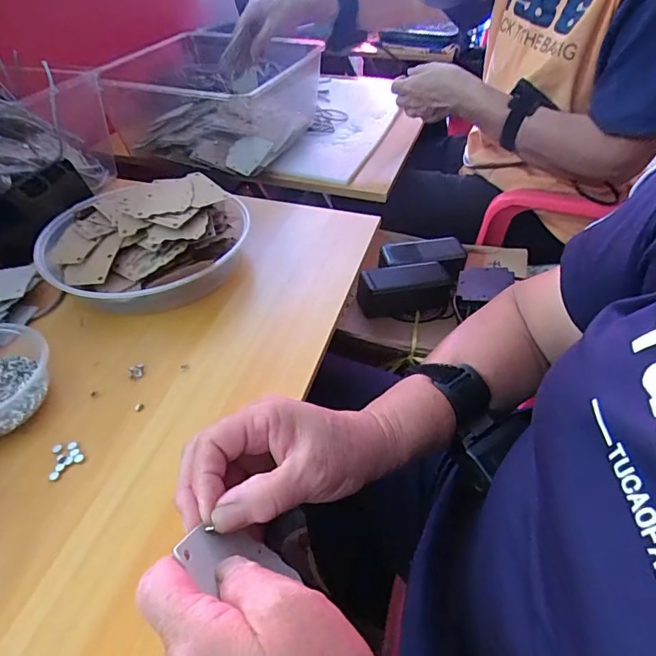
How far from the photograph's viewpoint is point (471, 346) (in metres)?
0.366

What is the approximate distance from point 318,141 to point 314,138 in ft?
0.051

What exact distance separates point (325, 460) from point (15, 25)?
4.497 feet

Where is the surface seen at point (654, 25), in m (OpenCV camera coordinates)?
(0.370, -0.342, 0.513)

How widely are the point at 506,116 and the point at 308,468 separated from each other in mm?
611

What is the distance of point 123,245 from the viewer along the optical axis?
18.62 inches

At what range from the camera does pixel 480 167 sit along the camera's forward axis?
2.656 feet

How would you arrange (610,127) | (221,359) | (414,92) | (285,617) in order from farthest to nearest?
(414,92) → (610,127) → (221,359) → (285,617)

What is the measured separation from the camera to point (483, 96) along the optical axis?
2.120ft

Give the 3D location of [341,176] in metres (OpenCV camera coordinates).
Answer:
(0.023, -0.265, 0.793)

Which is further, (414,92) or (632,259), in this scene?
(414,92)

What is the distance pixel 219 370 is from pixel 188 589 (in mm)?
240

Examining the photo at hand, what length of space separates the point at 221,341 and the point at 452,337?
8.58 inches

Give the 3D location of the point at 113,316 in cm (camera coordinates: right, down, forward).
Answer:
(-21.8, -1.2, 46.1)

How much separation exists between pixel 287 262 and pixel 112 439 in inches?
10.72

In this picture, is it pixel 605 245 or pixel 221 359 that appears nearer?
pixel 605 245

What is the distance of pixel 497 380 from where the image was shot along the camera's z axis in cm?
35.6

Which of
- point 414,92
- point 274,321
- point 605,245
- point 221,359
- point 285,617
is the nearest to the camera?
point 285,617

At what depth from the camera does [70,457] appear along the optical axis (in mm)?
349

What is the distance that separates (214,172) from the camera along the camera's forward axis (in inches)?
29.04

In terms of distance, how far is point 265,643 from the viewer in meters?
0.168

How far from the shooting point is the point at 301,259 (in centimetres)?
54.8

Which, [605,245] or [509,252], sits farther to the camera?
[509,252]
